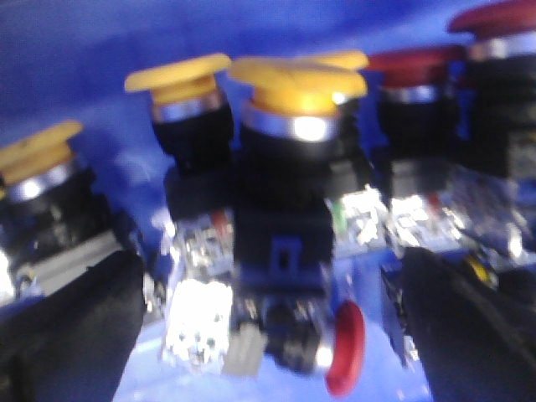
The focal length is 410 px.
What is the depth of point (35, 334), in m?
0.07
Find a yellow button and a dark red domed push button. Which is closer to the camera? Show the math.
Yellow button: pixel (181, 81), depth ≈ 13.7 cm
Dark red domed push button: pixel (345, 370), depth ≈ 16.3 cm
Comparison: 13.7 < 16.3
Closer to the camera: yellow button
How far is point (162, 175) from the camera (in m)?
0.17
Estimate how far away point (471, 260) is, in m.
0.18
